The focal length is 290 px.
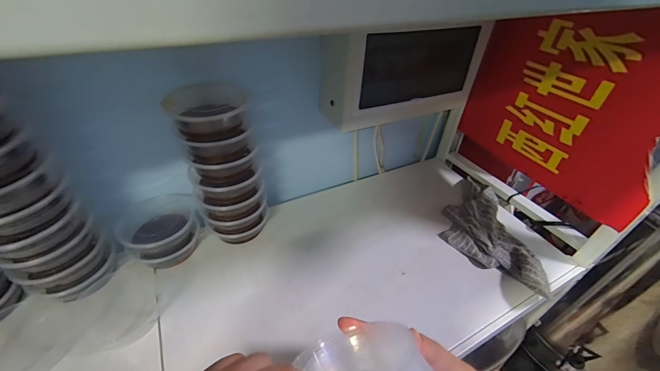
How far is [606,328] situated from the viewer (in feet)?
2.488

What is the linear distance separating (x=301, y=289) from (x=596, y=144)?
54.7cm

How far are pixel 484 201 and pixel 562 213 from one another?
452 mm

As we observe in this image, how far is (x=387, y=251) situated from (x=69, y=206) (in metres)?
0.499

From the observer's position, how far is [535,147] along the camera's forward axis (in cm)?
57.4

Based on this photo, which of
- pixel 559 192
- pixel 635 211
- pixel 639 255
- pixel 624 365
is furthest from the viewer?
pixel 624 365

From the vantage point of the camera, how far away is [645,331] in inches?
26.66

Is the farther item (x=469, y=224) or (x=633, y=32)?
(x=469, y=224)

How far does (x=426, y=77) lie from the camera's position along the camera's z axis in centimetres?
53.9

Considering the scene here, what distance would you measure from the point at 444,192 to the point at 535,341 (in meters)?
0.617

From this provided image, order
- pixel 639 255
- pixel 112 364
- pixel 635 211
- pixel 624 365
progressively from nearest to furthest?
pixel 112 364 < pixel 635 211 < pixel 639 255 < pixel 624 365

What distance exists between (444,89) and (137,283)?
642mm

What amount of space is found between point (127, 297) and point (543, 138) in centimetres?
77.2

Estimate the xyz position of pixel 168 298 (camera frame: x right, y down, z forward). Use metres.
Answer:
(-0.251, 0.176, 0.454)

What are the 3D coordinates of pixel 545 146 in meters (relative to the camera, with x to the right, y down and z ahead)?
(0.409, -0.074, 0.555)

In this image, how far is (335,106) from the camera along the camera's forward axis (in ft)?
1.691

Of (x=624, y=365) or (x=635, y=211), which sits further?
(x=624, y=365)

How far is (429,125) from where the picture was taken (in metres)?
0.754

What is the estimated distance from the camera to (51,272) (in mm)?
421

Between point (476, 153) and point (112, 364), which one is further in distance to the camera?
point (476, 153)

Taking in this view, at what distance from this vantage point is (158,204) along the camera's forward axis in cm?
51.2

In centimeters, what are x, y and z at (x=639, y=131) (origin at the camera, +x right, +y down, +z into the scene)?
(48.0, -8.4, 45.4)

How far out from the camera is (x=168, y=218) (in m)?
0.488
